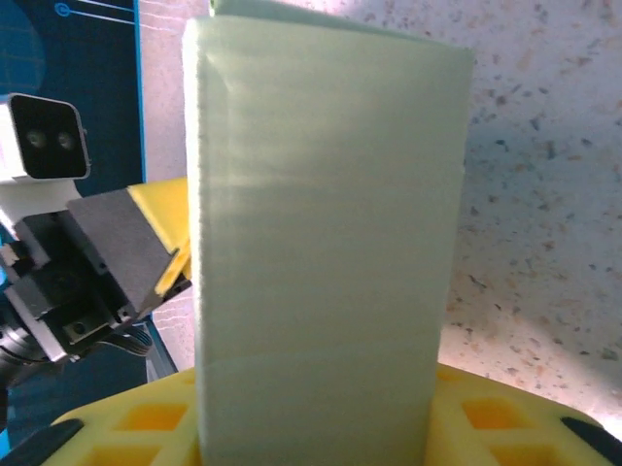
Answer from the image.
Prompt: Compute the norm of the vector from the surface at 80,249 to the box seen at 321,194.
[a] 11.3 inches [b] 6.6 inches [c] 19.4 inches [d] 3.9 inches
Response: [b]

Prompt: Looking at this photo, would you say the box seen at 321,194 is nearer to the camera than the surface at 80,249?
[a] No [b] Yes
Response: [b]

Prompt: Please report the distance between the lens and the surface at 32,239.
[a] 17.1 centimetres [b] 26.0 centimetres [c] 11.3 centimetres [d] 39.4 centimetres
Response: [a]

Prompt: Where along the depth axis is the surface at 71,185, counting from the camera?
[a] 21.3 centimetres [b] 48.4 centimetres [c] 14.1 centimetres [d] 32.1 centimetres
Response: [a]

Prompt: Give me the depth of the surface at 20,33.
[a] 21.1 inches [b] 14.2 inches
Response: [a]

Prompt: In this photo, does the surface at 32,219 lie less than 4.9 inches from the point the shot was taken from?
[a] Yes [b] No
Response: [b]

